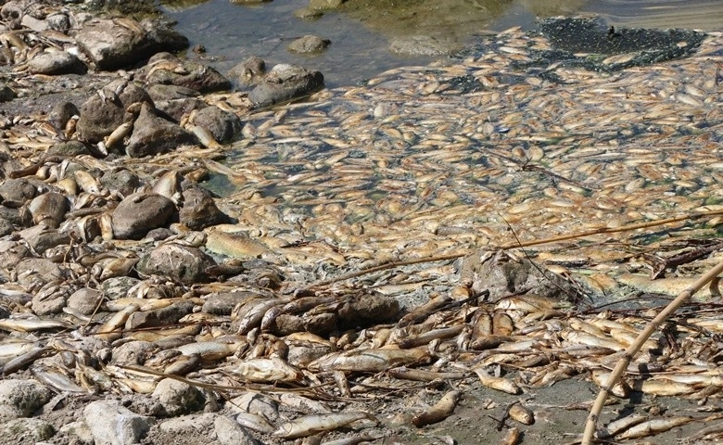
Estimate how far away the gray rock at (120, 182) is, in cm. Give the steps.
Opposite edges: (101, 183), (140, 183)
True size ≈ 35.5 cm
Size in pixels = 140 - 101 = 39 px
Focal length ≈ 940 px
Depth = focal length · true size / size in pixels = 940 · 35.5 / 39 = 855.6 cm
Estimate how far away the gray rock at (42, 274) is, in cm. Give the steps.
Opposite edges: (14, 273), (64, 273)
True size ≈ 35.5 cm
Size in pixels = 64 - 14 = 50 px
Depth = focal length · true size / size in pixels = 940 · 35.5 / 50 = 667.4 cm
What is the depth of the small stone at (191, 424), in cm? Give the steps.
Opposite edges: (159, 428), (214, 420)
True size ≈ 26.5 cm
Size in pixels = √((214 - 159)² + (428 - 420)²) = 56 px
Depth = focal length · true size / size in pixels = 940 · 26.5 / 56 = 444.8 cm
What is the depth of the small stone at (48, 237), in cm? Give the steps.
Opposite edges: (29, 249), (67, 233)
True size ≈ 31.5 cm
Size in pixels = √((67 - 29)² + (249 - 233)²) = 41 px
Depth = focal length · true size / size in pixels = 940 · 31.5 / 41 = 722.2 cm
